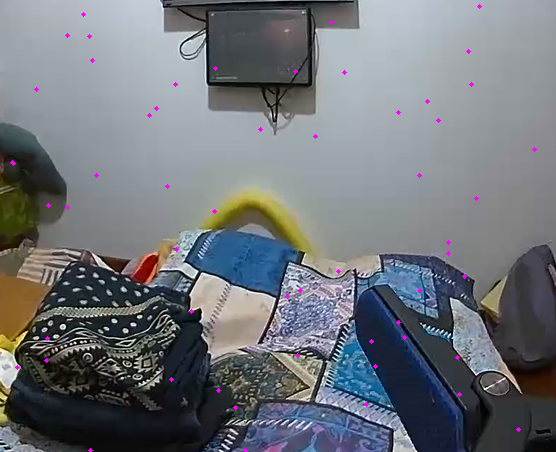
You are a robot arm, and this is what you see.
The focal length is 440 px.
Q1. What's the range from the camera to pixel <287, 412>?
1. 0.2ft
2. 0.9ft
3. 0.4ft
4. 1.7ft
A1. 4

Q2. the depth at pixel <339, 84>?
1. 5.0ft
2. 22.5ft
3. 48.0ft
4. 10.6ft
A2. 1

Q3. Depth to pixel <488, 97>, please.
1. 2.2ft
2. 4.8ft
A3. 2

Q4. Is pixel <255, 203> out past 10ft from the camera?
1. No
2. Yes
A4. 1

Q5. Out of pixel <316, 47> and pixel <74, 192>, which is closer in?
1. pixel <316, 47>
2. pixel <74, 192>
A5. 1

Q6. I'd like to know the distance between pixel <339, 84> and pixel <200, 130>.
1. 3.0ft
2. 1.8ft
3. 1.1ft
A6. 2

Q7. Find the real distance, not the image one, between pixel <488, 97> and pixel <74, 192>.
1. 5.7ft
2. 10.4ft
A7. 1

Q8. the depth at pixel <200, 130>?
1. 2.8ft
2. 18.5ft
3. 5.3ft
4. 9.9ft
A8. 3

